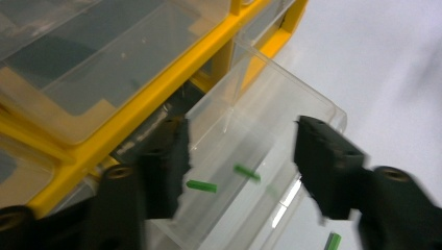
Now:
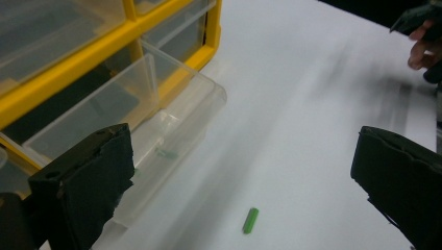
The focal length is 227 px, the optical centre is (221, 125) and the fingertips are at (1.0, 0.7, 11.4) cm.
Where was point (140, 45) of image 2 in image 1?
[233, 41]
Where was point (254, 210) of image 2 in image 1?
[336, 236]
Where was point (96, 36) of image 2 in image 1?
[197, 39]
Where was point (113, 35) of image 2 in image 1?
[213, 36]
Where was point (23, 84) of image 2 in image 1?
[121, 110]
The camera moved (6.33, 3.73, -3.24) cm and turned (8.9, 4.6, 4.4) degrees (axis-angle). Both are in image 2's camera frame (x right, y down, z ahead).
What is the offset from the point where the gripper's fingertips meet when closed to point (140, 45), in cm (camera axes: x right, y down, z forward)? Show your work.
In image 1: (233, 41)
Lens distortion: small
Corrected for the turn = (233, 41) rotated by (-8.9, -4.6, -4.4) degrees = (210, 79)
Shift in x = 210 - 140 = 70 px
Pixels from centre = 210 - 221 = -11 px
Depth = (focal length × move right - pixels from centre × move ahead) / shift = (227 × 6.33 - (-11) × (-3.24)) / 70 = (1436.91 - 35.64) / 70 = 1401.27 / 70 = 20.0 cm
Right of the camera = (x - centre x) × depth / focal length = (140 - 221) × 20.0 / 227 = -7.1 cm
Down from the camera = (y - centre y) × depth / focal length = (45 - 125) × 20.0 / 227 = -7.0 cm
Offset = (right, down, depth) - fingertips = (-7.1, -7.0, 20.0) - (1.0, 0.7, 11.4) = (-8.1, -7.7, 8.6) cm
Between the fingers? no
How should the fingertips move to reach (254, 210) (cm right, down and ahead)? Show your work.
In image 1: (336, 236)
Lens distortion: small
Corrected for the turn = (336, 236) rotated by (-8.9, -4.6, -4.4) degrees = (333, 269)
Shift in x = 333 - 254 = 79 px
Pixels from centre = 333 - 221 = 112 px
Depth = (focal length × move right - pixels from centre × move ahead) / shift = (227 × 6.33 - 112 × (-3.24)) / 79 = (1436.91 - (-362.88)) / 79 = 1799.79 / 79 = 22.8 cm
Right of the camera = (x - centre x) × depth / focal length = (254 - 221) × 22.8 / 227 = 3.3 cm
Down from the camera = (y - centre y) × depth / focal length = (210 - 125) × 22.8 / 227 = 8.5 cm
Offset = (right, down, depth) - fingertips = (3.3, 8.5, 22.8) - (1.0, 0.7, 11.4) = (2.3, 7.8, 11.4) cm
Between the fingers? no
